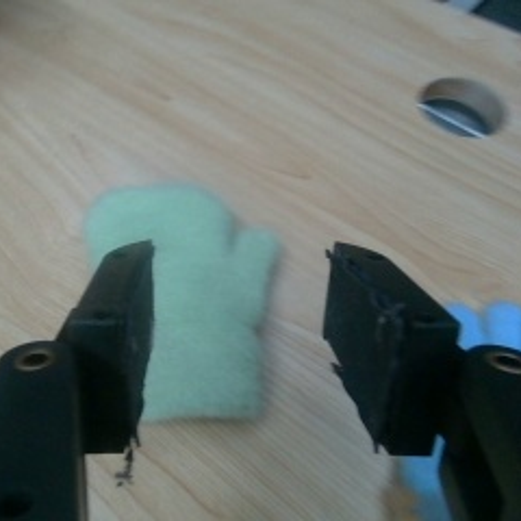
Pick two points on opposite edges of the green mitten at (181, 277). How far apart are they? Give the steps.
True size ~ 10.4 cm
Endpoints: (179, 185), (185, 415)
Apparent size = sqrt((185 - 179)**2 + (415 - 185)**2) = 230 px
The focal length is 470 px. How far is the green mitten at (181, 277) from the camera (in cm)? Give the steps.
Distance = focal length * true size / apparent size = 470 * 10.4 / 230 = 21.3 cm
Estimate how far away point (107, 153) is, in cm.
26.7
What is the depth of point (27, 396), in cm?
6.2
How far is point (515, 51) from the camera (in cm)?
30.0
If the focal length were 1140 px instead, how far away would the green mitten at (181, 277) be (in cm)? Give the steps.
Distance = focal length * true size / apparent size = 1140 * 10.4 / 230 = 51.5 cm
